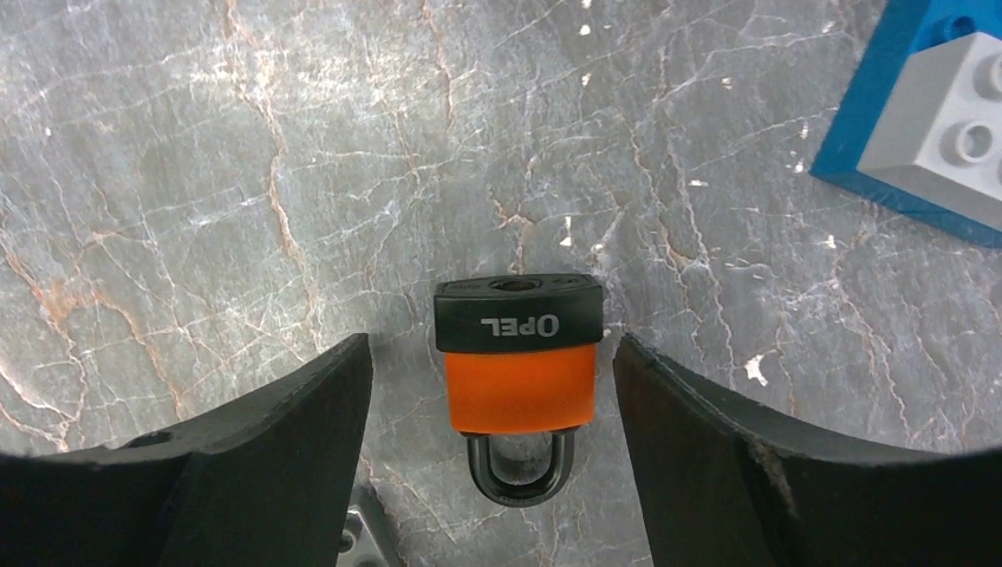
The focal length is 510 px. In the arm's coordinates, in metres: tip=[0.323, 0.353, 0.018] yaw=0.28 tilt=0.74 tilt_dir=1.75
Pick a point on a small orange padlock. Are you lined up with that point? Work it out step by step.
Small orange padlock: pixel (516, 321)
Spot straight below the gripper: (493, 342)
Offset right in the picture ≈ 0.005 m
Offset up in the picture ≈ 0.010 m
Picture right, in the arm's axes = (cos(yaw), sin(yaw)) = (cos(0.28), sin(0.28)) = (0.961, 0.276)
Picture up, in the arm's axes = (-sin(yaw), cos(yaw)) = (-0.276, 0.961)
Move = offset right · picture right + offset up · picture up = 0.005 · (0.961, 0.276) + 0.010 · (-0.276, 0.961) = (0.002, 0.011) m
Goal = tip + move = (0.323, 0.353) + (0.002, 0.011) = (0.325, 0.364) m
Distance to move = √(0.002² + 0.011²) = 0.011 m
Lined up (within 0.02 m)? 0.011 < 0.02, so yes
